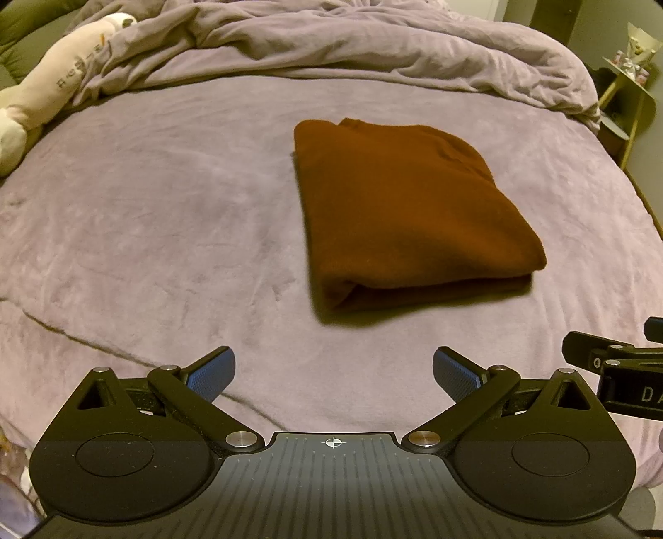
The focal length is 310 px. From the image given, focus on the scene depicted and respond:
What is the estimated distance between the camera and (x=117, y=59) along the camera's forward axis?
1.464ft

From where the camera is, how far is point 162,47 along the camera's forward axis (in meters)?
0.48

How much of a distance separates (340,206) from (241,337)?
0.447ft

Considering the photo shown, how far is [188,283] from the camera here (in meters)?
0.27

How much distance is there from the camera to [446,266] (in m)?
0.23

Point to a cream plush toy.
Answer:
(53,83)

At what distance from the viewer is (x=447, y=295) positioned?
26.4cm

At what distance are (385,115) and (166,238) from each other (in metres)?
0.37

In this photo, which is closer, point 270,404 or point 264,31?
point 270,404

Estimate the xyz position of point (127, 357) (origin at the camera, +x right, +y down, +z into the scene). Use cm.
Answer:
(-18.6, 7.5, 22.8)

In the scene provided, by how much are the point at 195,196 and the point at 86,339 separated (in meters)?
0.20

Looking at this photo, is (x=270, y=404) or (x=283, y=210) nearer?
(x=270, y=404)

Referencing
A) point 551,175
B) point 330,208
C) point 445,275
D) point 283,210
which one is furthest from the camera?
point 551,175

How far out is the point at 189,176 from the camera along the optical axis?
13.79 inches

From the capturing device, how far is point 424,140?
34.4 cm

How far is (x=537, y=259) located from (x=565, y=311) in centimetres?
8.1

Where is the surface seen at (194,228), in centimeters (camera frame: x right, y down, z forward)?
(-14.8, -4.9, 30.4)

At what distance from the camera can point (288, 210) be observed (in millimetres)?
318

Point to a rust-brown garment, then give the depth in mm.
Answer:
(410,207), 252 mm

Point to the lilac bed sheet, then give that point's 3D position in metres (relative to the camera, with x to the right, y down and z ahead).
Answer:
(165, 232), at (-0.182, -0.046, 0.300)
